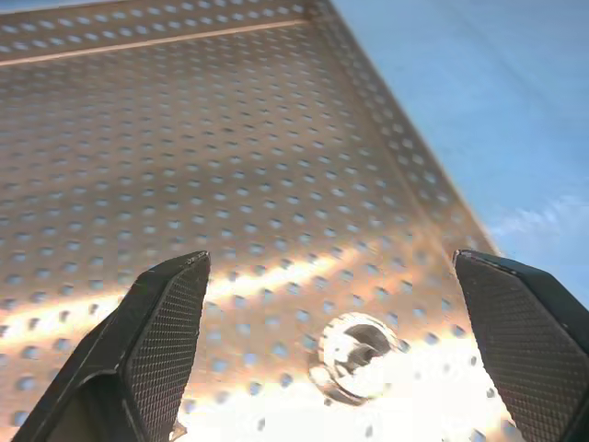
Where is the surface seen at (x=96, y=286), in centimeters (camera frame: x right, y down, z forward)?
(-11.7, 4.0, 21.9)

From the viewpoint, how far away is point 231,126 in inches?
12.04

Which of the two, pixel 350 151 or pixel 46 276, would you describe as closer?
pixel 46 276

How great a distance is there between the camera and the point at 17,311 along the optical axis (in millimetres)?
210

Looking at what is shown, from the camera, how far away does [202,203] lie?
0.257 meters

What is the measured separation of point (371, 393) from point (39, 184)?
10.57 inches

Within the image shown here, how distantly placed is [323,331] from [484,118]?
238mm

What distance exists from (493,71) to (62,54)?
43.4cm

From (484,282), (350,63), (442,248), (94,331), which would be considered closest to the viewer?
(94,331)

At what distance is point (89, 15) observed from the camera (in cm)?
35.7

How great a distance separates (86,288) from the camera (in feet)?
0.716

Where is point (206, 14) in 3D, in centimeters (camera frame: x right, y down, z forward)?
(-8.6, -21.5, 37.7)

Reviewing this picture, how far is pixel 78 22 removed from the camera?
14.05 inches

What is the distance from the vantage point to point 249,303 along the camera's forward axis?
0.696ft

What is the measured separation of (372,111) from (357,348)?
0.668ft

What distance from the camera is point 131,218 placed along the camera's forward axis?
0.249 meters

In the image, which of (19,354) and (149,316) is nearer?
(149,316)

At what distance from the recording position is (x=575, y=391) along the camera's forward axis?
0.063 metres

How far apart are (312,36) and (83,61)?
23.6 centimetres

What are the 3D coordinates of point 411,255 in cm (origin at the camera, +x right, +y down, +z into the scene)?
(8.0, 2.3, 23.7)

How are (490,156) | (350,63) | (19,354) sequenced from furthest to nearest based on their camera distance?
(350,63) > (490,156) > (19,354)

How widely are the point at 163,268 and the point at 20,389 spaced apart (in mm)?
166

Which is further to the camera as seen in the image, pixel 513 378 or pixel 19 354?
pixel 19 354
